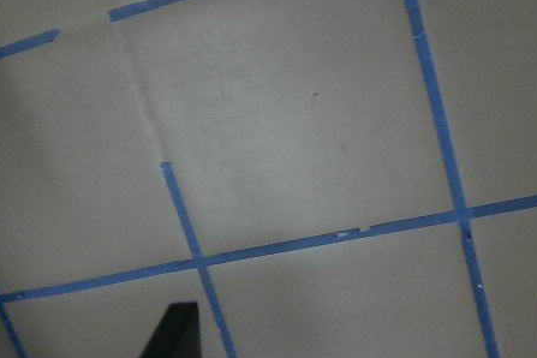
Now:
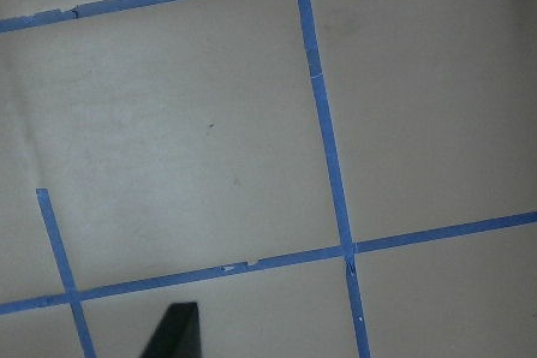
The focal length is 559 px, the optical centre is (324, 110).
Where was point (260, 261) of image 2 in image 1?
[372, 227]
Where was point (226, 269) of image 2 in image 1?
[339, 236]
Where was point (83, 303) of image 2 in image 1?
[209, 268]
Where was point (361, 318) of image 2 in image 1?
[480, 285]
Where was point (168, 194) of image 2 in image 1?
[280, 163]
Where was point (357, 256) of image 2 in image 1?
[472, 221]
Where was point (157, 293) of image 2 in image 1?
[276, 259]
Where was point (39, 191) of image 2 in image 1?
[163, 164]
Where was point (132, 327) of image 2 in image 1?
[255, 291]
